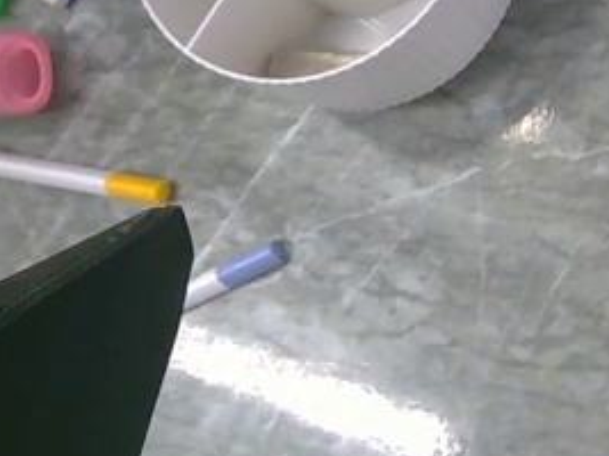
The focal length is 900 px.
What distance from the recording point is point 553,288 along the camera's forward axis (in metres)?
0.374

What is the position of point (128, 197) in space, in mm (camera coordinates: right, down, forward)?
(-84, -16, 463)

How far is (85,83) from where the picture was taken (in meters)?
0.487

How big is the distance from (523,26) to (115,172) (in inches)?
8.45

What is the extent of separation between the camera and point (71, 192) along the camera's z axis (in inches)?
19.15

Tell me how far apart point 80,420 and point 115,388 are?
0.034ft

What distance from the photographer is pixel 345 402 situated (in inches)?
16.28

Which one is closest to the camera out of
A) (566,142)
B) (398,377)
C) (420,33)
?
(420,33)

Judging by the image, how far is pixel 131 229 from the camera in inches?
5.40

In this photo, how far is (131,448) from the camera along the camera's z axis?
13.7 centimetres

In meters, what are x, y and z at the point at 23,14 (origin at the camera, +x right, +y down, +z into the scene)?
(-0.150, -0.116, 0.508)

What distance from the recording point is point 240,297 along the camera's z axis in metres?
0.440

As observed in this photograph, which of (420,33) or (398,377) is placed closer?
(420,33)

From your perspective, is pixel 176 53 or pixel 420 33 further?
pixel 176 53

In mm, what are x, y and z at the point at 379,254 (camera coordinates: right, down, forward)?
(34, 12, 410)

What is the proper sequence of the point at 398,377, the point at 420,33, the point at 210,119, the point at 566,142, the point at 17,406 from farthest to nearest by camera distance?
1. the point at 210,119
2. the point at 398,377
3. the point at 566,142
4. the point at 420,33
5. the point at 17,406

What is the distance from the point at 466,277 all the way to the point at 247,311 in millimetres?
108

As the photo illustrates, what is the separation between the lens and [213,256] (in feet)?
1.468

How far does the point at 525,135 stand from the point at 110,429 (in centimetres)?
28.8

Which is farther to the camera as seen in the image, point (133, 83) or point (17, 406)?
point (133, 83)

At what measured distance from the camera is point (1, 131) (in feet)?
1.672

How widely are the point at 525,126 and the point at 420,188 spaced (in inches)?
2.17

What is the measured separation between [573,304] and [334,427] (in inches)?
4.78
